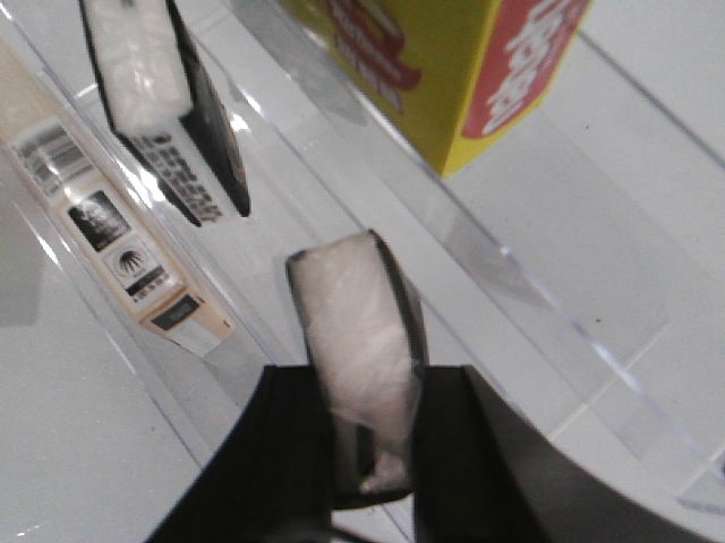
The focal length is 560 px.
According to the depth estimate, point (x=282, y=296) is 29.4 centimeters from the camera.
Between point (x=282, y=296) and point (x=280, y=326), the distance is 1.6 centimeters.
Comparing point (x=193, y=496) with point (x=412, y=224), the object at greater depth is point (x=412, y=224).
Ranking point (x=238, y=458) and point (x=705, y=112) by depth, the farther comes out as point (x=705, y=112).
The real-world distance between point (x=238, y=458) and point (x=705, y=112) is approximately 35.4 centimeters.
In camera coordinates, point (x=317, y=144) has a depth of 32.2 centimeters.
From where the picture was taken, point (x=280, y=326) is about 28.9 centimeters away.
